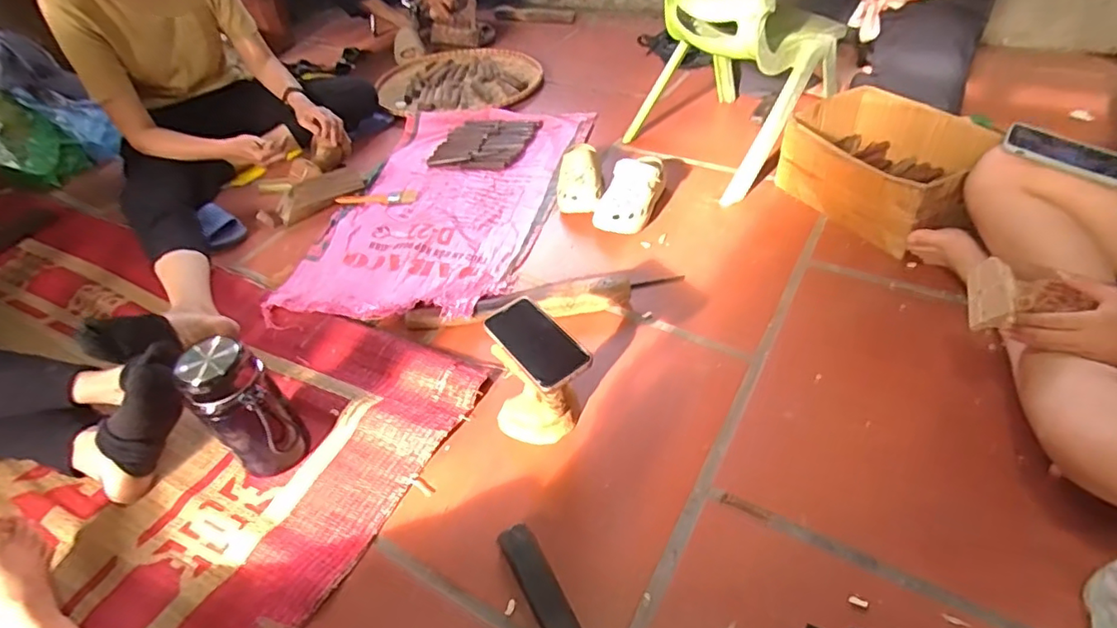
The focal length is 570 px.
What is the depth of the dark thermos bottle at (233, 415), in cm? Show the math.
Edge pixels: (190, 347), (298, 463)
Physical size ≈ 21.8 cm
Size in pixels = √((298 - 190)² + (463 - 347)²) = 158 px
Depth = focal length · physical size / size in pixels = 570 · 21.8 / 158 = 78.6 cm
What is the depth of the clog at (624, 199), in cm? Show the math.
Edge pixels: (648, 155), (612, 233)
Physical size ≈ 17.6 cm
Size in pixels = √((648 - 612)² + (233 - 155)²) = 86 px
Depth = focal length · physical size / size in pixels = 570 · 17.6 / 86 = 116.7 cm
